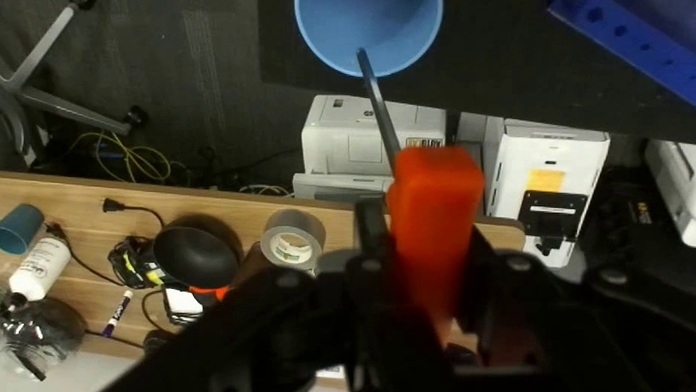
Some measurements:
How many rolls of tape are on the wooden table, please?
There is one roll of tape.
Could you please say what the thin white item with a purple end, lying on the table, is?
A marker pen
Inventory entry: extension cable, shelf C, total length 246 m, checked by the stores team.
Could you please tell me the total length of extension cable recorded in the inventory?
246 m
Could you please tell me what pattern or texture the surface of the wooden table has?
Wood grain
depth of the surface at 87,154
approx. 1.85 meters
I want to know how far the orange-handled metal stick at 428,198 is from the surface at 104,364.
approx. 1.37 meters
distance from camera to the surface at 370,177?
approx. 1.50 meters
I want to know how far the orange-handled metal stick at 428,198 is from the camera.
approx. 0.13 meters
